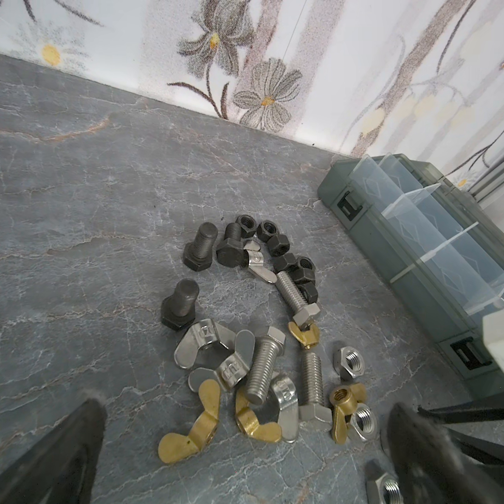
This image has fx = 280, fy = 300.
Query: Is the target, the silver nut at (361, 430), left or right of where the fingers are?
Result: Right.
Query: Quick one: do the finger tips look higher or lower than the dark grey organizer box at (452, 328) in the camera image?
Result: Lower.
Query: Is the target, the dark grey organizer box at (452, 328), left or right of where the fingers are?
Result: Right.
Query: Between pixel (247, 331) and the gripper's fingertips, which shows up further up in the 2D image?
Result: Pixel (247, 331).
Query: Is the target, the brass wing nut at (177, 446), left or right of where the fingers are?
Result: Left.
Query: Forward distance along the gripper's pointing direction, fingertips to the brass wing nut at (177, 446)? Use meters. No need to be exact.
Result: 0.04 meters.
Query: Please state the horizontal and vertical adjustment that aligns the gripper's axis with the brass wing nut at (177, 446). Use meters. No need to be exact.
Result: 0.04 meters left / 0.08 meters down.
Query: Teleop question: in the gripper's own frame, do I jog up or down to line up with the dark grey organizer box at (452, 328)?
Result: Down.
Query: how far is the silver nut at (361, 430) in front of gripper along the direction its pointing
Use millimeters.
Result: 78 millimeters.
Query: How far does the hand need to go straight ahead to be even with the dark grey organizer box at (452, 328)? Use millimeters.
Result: 165 millimeters.
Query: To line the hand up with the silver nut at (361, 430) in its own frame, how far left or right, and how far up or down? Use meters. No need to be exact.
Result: 0.09 meters right / 0.13 meters down.
